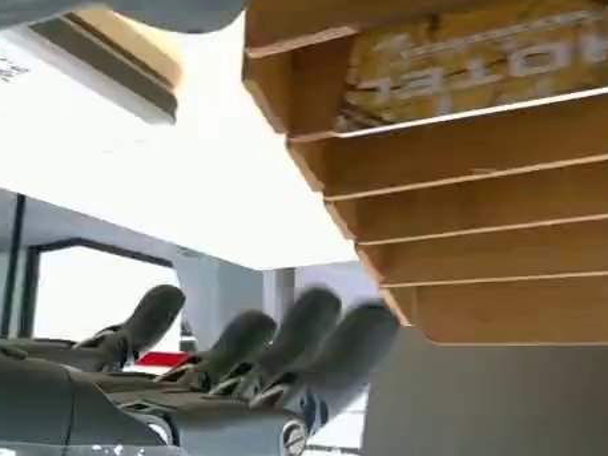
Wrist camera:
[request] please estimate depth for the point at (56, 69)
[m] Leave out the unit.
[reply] 0.237
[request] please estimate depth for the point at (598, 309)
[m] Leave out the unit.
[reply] 0.206
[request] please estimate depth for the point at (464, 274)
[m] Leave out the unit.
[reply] 0.197
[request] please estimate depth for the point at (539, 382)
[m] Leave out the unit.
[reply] 0.331
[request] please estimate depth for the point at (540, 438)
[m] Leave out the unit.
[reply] 0.315
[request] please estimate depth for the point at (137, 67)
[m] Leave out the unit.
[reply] 0.274
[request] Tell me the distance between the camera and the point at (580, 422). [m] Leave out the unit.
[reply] 0.311
